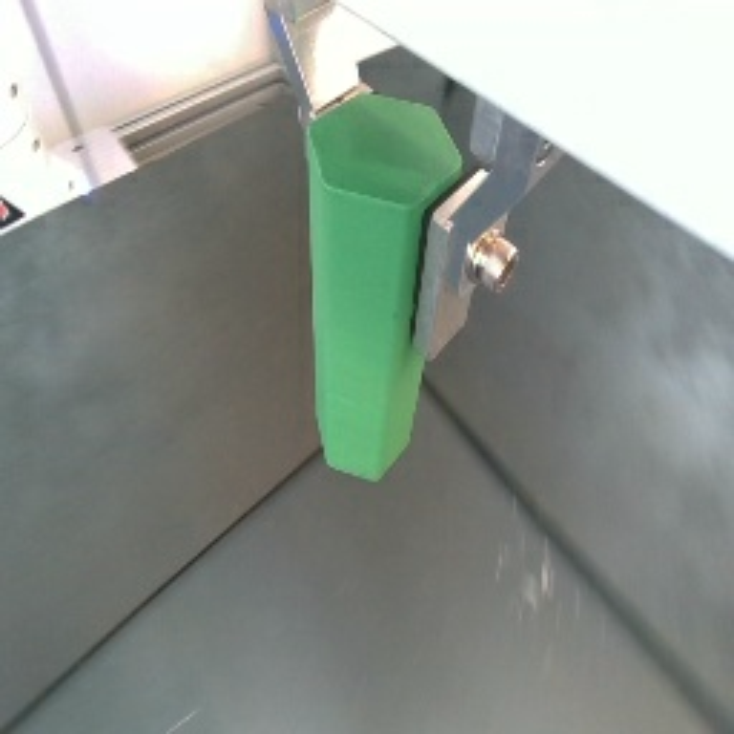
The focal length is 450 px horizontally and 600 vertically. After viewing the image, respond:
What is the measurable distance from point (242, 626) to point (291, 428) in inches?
4.67

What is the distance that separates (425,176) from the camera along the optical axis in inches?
5.01

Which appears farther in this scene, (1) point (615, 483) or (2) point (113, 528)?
(1) point (615, 483)

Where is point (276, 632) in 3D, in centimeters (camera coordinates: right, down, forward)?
(-5.9, 14.2, 32.4)

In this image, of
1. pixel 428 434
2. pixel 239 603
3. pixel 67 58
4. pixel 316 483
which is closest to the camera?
pixel 239 603

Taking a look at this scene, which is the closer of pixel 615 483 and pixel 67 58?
pixel 615 483

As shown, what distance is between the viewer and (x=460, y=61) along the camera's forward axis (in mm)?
81

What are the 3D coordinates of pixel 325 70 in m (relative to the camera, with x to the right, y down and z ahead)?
(-0.010, -0.066, 0.131)

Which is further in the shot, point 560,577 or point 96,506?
point 560,577

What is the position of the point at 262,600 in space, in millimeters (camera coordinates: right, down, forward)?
(-72, 129, 334)

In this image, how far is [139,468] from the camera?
1.049 ft

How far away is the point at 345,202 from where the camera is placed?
0.417ft

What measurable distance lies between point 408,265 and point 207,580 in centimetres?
28.2

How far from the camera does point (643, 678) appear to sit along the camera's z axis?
31.2cm

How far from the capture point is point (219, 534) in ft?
1.150

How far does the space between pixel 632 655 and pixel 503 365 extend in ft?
0.606

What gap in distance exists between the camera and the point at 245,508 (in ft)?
1.182

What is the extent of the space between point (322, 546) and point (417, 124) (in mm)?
274

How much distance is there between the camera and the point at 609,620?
0.330 metres

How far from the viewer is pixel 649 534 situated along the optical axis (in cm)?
31.9

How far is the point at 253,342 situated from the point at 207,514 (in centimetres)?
10.6

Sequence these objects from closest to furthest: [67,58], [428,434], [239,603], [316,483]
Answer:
[239,603], [316,483], [428,434], [67,58]

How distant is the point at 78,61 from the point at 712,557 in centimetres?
89.4
